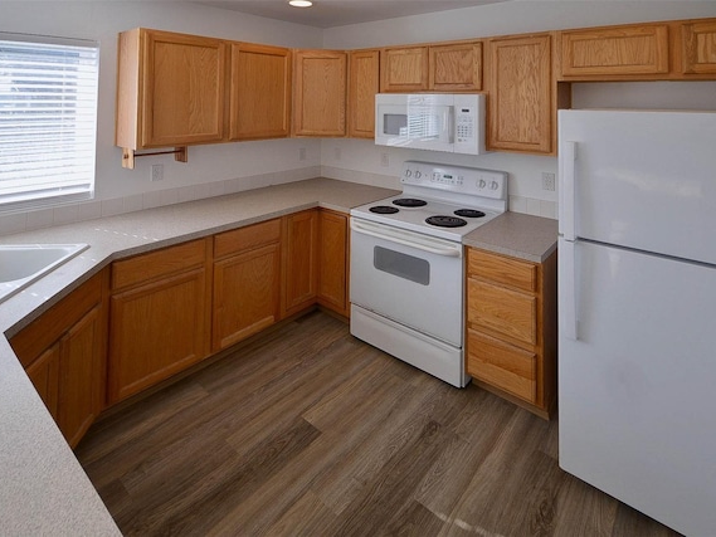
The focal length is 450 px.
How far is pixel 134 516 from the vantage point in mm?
1755

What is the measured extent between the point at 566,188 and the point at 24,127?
8.76 ft

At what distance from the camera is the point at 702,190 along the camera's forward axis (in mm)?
1440

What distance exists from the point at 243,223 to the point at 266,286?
497 mm

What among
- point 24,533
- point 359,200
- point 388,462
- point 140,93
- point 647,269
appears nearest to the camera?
point 24,533

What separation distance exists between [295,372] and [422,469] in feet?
3.45

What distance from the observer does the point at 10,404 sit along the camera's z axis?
1.01 metres

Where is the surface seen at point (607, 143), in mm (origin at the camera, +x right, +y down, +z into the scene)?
(922, -461, 1636)

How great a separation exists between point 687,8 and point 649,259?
149 centimetres

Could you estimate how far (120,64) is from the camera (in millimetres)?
2602

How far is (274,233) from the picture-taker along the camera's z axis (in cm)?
300

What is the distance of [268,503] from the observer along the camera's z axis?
1.83m

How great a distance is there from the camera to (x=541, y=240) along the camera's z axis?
2.37 meters

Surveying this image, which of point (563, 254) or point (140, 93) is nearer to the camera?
point (563, 254)

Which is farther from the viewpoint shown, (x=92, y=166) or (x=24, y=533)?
(x=92, y=166)

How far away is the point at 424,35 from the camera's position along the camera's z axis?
10.5ft

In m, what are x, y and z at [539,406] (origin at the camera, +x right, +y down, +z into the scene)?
(0.96, 0.73, 2.34)

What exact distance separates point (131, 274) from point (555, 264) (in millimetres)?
2174

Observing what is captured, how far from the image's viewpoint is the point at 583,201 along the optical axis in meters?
1.72

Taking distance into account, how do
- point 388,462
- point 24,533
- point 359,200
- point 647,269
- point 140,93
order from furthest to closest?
point 359,200 > point 140,93 > point 388,462 > point 647,269 > point 24,533

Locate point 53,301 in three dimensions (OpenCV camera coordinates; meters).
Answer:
(-1.12, 0.12, 1.65)

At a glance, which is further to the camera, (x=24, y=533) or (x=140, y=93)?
(x=140, y=93)

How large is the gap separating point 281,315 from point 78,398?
1413 mm
